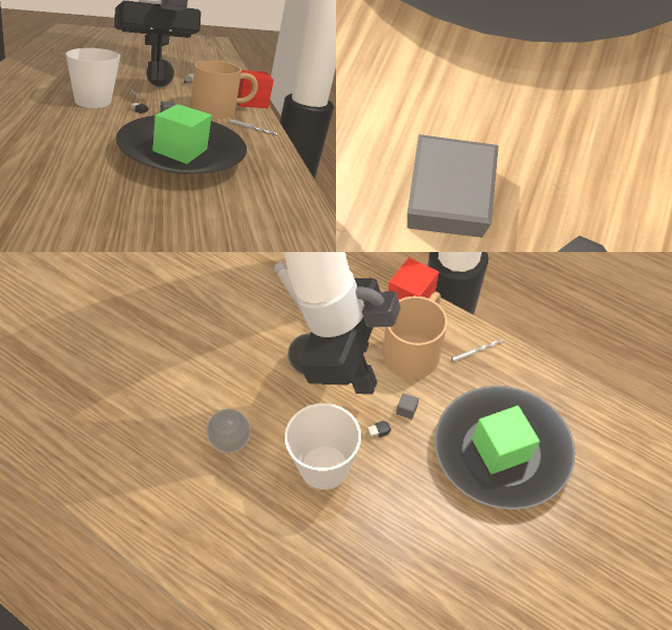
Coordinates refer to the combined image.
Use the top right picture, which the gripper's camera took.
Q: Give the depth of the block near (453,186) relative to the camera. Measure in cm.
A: 15.0 centimetres.
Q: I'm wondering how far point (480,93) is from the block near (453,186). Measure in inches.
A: 1.8 inches.
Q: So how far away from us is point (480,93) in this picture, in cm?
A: 18.8 centimetres.
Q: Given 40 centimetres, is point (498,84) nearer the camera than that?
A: Yes.
